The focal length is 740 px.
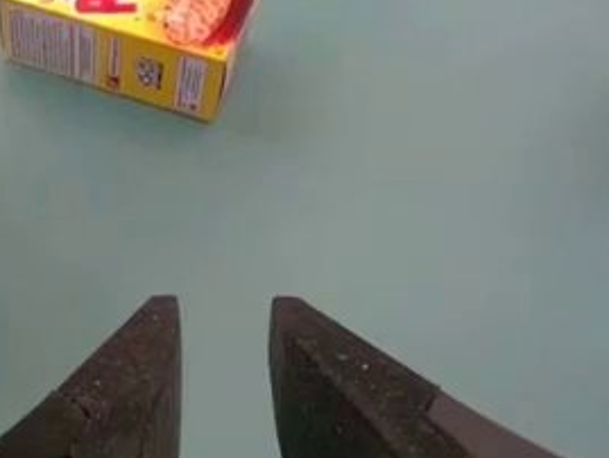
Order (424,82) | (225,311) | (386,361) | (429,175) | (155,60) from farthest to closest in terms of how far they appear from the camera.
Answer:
(424,82), (429,175), (155,60), (225,311), (386,361)

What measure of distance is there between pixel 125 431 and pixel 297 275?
0.27 m

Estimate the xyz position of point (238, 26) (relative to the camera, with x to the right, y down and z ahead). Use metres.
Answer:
(-0.033, -0.100, 0.359)

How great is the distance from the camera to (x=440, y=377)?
12.84 inches

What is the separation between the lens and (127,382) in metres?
0.07

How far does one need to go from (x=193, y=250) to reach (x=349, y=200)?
85 millimetres

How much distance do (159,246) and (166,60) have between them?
0.305 feet

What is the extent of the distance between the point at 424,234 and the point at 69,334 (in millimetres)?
175

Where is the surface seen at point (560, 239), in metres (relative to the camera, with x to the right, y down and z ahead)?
(0.122, 0.004, 0.389)

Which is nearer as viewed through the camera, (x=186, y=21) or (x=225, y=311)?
(x=225, y=311)

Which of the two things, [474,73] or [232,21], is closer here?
[232,21]

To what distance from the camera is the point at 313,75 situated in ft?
1.37

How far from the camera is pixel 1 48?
1.230ft

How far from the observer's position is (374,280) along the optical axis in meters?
0.35

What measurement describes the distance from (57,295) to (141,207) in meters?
0.06

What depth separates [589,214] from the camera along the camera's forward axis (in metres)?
0.40

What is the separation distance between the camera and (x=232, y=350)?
12.13 inches

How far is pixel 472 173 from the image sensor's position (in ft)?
1.31

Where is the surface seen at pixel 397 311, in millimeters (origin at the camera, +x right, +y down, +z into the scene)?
(39, 36, 340)

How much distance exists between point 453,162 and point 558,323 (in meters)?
0.10

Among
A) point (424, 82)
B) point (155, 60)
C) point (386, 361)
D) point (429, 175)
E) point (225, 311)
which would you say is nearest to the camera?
point (386, 361)

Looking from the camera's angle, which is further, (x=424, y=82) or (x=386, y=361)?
(x=424, y=82)

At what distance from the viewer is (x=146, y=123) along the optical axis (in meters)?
0.37
